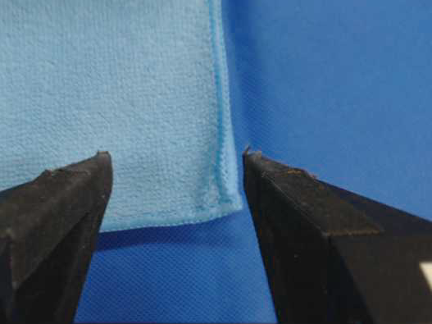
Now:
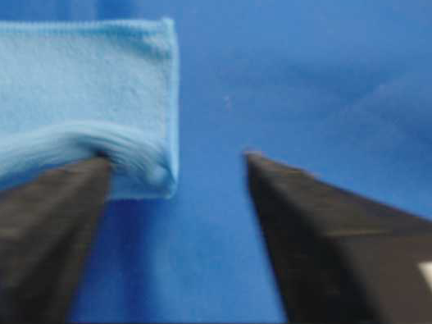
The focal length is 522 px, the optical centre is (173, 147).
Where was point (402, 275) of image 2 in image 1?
on the gripper
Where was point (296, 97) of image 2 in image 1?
out of view
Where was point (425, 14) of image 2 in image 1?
out of view
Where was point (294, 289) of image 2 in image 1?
on the gripper
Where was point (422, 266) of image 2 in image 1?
on the gripper
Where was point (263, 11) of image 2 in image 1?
out of view
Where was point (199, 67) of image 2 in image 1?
out of view
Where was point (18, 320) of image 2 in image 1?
on the gripper
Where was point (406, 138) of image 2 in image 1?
out of view
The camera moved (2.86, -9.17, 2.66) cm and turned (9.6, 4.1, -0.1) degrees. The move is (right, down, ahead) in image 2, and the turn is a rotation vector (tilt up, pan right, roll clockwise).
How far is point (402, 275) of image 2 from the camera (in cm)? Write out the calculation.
Match in image 1: it moves with the camera, so can't triangulate
Estimated depth ~ 8.8 cm
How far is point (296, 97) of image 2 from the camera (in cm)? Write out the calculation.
Match in image 1: out of view, so can't triangulate
Estimated depth ~ 25.5 cm
